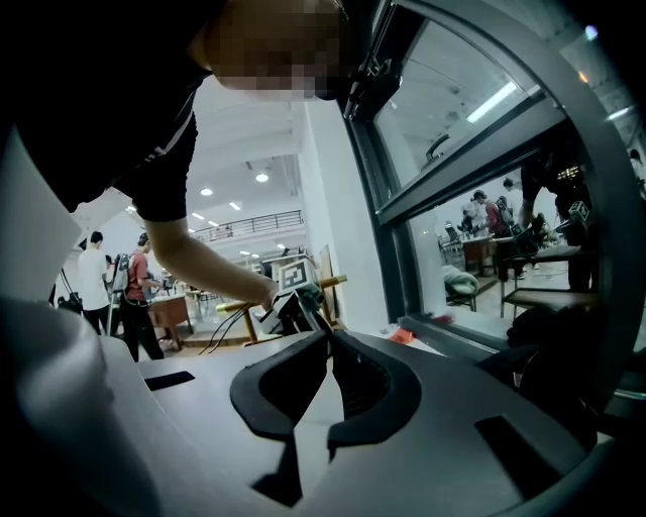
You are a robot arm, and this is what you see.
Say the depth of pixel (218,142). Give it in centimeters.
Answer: 176.8
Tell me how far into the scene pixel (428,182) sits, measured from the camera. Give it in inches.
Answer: 17.8
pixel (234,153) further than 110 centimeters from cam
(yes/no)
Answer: Yes.
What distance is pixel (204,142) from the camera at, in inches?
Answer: 64.6
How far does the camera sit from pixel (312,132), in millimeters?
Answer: 883
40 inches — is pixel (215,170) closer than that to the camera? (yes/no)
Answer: No.
